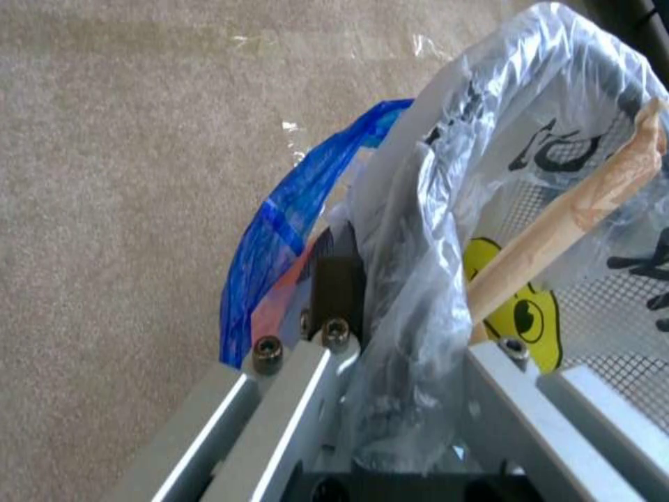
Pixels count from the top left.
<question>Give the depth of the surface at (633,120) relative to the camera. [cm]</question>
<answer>17.3</answer>
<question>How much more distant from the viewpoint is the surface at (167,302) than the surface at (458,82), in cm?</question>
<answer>21.9</answer>
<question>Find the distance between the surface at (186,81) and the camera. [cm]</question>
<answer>44.4</answer>
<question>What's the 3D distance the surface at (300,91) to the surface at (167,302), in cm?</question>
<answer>31.4</answer>
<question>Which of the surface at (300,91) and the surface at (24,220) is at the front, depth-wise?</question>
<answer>surface at (24,220)</answer>
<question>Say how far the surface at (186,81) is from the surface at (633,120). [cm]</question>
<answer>45.5</answer>
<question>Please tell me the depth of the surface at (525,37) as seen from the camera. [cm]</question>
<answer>15.6</answer>
